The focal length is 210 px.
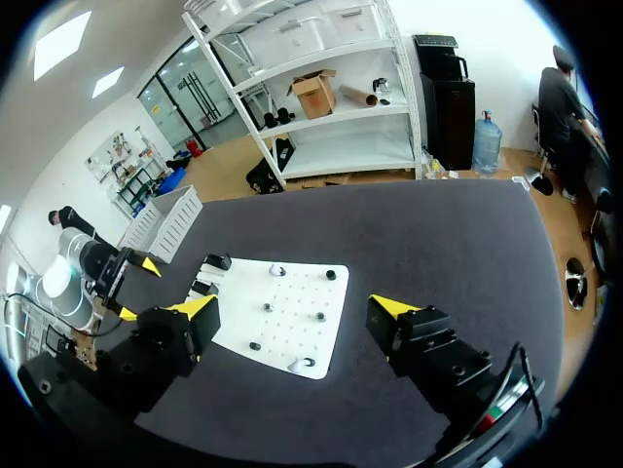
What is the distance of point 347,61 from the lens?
45.21 inches

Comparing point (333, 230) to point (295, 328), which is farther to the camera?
point (333, 230)

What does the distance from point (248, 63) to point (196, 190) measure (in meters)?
1.947

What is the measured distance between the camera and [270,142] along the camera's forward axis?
2485 millimetres

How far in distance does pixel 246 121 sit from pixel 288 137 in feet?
2.113

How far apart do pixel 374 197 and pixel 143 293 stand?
0.625 meters

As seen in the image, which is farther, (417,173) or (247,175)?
(247,175)

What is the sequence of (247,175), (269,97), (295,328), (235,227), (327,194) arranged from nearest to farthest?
1. (295,328)
2. (327,194)
3. (235,227)
4. (269,97)
5. (247,175)

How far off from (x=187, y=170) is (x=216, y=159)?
0.934 metres

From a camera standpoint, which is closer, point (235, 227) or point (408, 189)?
point (408, 189)

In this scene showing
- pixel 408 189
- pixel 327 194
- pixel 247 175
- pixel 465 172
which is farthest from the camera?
pixel 247 175

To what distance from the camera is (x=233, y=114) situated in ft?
10.637

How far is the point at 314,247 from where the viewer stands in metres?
0.333

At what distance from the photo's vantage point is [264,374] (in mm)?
221

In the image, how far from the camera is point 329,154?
5.388 feet

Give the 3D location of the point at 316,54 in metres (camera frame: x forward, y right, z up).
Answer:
(0.843, 0.099, 0.965)

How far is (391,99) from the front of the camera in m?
1.045

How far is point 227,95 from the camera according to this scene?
2920 millimetres

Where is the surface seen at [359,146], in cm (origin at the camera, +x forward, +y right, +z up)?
(156.1, 50.0, 66.5)

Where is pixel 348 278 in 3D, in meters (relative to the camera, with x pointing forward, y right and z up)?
(0.270, 0.067, -0.070)

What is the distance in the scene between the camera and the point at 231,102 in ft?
9.994

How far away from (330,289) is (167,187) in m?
3.981

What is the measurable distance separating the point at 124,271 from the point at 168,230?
1.315 feet
